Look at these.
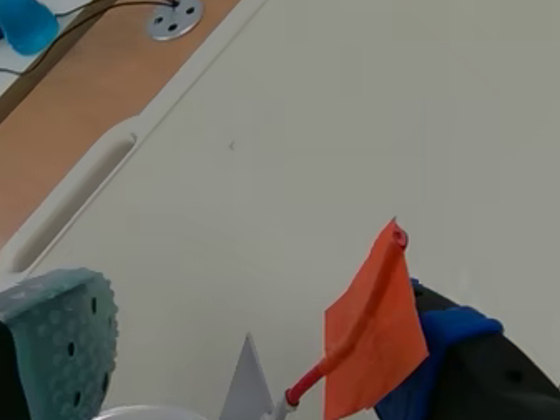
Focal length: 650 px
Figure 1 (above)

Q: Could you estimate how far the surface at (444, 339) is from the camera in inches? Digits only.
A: 3.1
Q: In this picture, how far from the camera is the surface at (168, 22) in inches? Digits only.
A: 32.6
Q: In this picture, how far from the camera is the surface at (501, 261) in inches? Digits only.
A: 10.7
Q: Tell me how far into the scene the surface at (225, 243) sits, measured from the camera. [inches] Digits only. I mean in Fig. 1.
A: 12.8
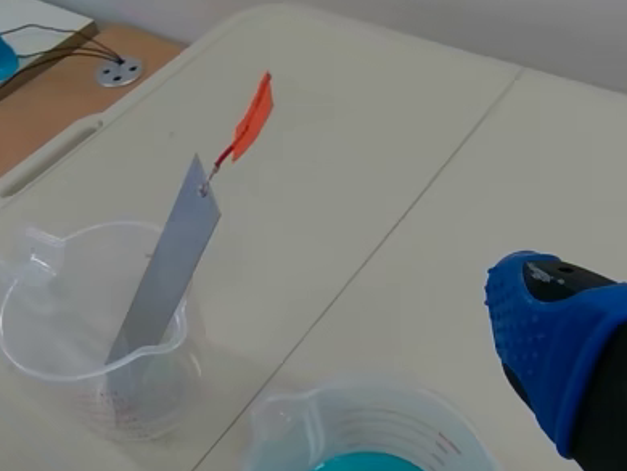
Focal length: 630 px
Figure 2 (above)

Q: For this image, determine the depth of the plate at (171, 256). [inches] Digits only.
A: 11.8
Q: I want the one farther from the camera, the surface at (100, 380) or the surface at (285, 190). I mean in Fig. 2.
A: surface at (285, 190)
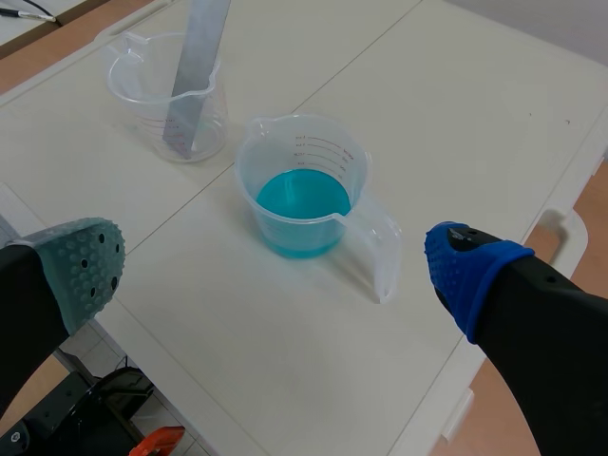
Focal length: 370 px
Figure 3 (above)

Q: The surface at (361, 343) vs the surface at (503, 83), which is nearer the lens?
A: surface at (361, 343)
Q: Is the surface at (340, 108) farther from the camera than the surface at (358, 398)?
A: Yes
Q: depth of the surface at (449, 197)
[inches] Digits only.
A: 13.8
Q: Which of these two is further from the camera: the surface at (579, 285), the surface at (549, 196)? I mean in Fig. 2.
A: surface at (549, 196)
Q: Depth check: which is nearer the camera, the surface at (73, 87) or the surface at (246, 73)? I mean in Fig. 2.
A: surface at (246, 73)
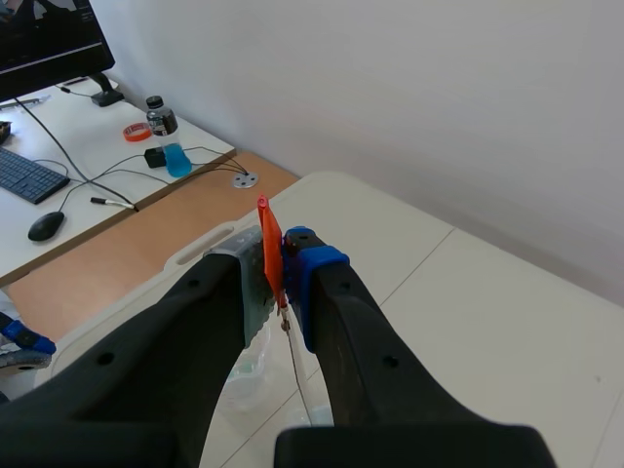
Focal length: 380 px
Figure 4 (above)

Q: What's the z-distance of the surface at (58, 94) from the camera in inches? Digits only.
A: 61.1
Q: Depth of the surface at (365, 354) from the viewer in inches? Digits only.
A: 2.7
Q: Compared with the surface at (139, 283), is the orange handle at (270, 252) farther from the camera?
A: No
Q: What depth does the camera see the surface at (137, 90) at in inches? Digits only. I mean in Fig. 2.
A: 21.3
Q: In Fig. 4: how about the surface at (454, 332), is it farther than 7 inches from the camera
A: Yes
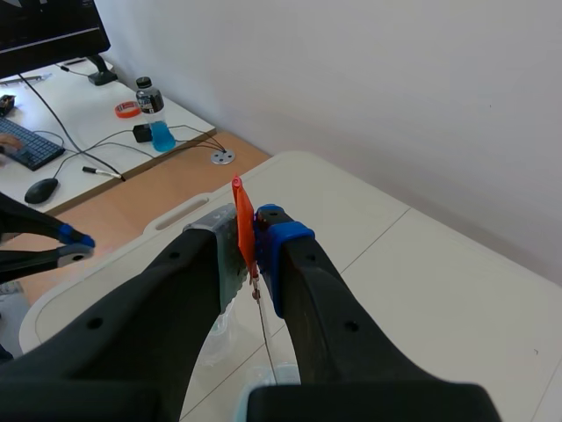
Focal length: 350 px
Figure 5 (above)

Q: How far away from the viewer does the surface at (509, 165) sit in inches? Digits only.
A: 22.1
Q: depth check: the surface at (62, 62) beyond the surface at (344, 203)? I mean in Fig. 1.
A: Yes
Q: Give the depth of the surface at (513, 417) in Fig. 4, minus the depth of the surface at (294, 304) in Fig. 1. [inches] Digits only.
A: 3.8
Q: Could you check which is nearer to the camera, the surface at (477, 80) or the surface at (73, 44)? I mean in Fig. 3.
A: surface at (477, 80)
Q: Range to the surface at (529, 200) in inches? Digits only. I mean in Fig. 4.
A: 24.7
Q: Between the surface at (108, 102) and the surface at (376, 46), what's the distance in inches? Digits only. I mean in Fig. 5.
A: 43.8
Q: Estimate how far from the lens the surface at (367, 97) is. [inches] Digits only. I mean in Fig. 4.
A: 29.2
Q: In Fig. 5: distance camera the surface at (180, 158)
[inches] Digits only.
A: 41.9
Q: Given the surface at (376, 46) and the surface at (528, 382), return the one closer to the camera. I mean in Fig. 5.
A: surface at (528, 382)
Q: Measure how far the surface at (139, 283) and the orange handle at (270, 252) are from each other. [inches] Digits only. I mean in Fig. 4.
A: 32.0
